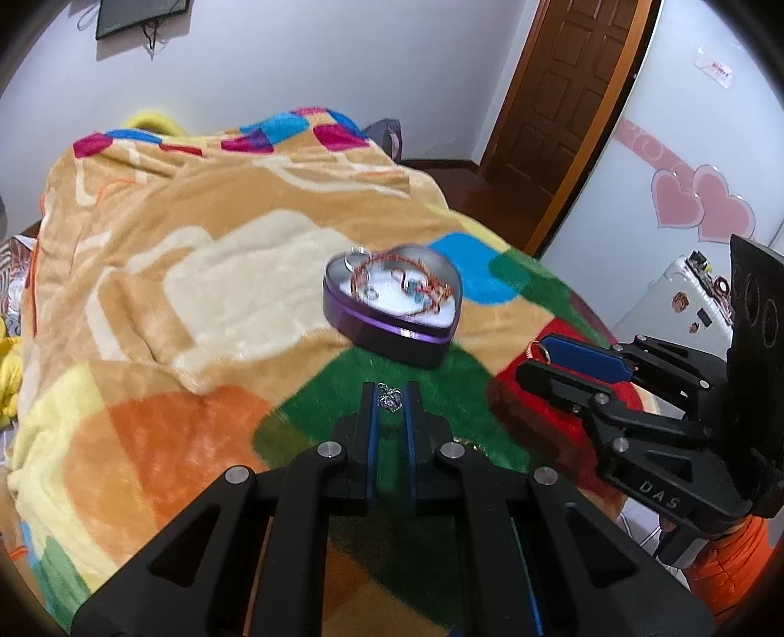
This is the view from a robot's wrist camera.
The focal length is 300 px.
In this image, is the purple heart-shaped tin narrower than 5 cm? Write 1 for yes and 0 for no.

0

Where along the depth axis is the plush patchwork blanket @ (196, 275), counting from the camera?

21.2 cm.

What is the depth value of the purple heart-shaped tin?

18.2 cm.

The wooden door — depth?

120.9 cm.

